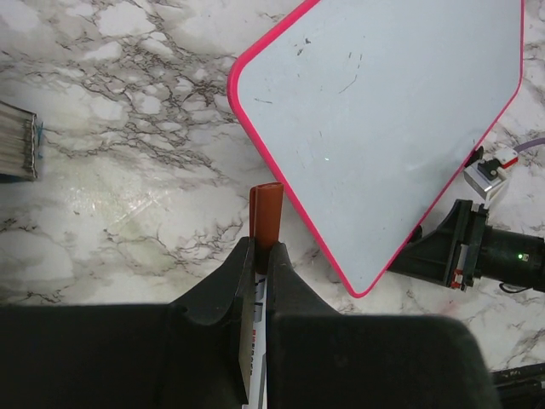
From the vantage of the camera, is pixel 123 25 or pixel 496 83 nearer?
pixel 123 25

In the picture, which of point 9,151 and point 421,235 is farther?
point 421,235

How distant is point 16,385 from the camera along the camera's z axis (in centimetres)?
3.0

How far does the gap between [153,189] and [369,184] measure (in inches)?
9.10

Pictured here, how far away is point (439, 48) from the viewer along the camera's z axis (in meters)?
0.34

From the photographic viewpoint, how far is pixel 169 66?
14.95 inches

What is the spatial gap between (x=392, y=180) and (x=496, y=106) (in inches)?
9.12

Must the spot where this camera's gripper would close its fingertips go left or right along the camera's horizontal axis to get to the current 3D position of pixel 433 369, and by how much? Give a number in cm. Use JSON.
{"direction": "right", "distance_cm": 2.1}

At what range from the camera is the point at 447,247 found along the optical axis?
1.261 ft

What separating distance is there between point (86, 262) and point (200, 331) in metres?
0.35

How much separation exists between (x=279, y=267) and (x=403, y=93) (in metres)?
0.28

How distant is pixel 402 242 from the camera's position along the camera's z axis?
0.42 m

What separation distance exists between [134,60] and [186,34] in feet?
0.22

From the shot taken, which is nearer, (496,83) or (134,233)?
(134,233)

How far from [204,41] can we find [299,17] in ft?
0.66

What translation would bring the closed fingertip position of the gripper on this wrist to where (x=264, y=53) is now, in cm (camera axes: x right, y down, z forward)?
(-0.1, -12.4, 7.5)

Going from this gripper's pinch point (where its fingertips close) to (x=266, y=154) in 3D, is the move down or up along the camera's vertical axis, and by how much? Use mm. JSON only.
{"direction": "up", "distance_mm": 60}

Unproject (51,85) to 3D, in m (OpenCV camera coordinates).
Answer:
(-0.234, -0.129, 0.345)

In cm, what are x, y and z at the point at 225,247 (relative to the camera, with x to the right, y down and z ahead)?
(-5.7, 4.5, 38.5)

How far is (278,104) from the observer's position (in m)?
0.24

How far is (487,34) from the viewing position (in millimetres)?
383

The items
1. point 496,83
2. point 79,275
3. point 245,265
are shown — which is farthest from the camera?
point 496,83

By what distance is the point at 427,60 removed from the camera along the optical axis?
1.082 feet

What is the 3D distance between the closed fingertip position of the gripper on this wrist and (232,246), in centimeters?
24.3

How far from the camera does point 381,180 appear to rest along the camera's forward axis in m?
0.35

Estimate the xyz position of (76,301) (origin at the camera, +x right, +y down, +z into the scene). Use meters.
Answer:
(-0.204, 0.095, 0.340)

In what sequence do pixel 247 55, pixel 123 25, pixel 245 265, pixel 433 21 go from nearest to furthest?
pixel 245 265, pixel 247 55, pixel 433 21, pixel 123 25
